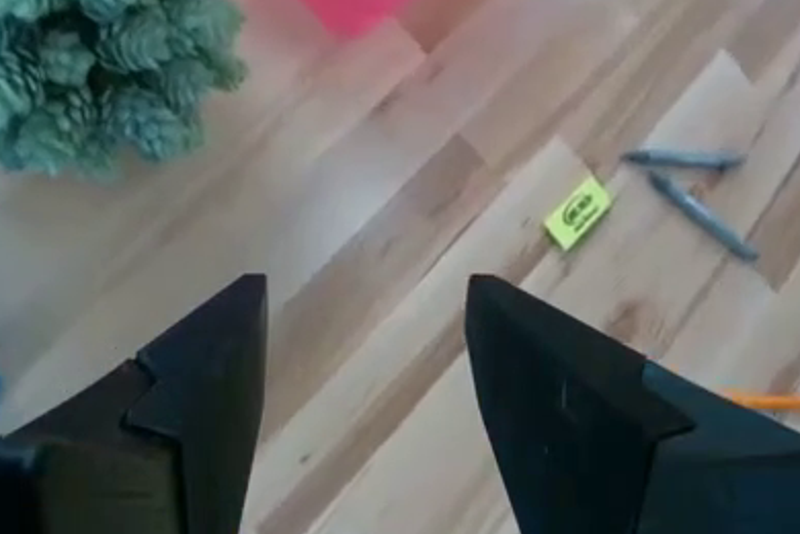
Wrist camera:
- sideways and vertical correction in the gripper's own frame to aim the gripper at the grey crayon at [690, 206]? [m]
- The gripper should go 0.22 m right and 0.09 m down.
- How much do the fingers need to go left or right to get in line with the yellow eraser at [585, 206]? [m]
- 0.15 m right or so.
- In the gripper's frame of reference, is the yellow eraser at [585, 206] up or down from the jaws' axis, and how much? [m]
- You'd move 0.09 m down.
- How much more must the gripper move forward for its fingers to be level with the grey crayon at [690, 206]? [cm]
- The grey crayon at [690, 206] is 29 cm ahead.
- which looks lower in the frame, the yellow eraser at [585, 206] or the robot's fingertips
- In the frame, the robot's fingertips appear lower than the yellow eraser at [585, 206].
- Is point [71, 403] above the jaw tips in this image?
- No.
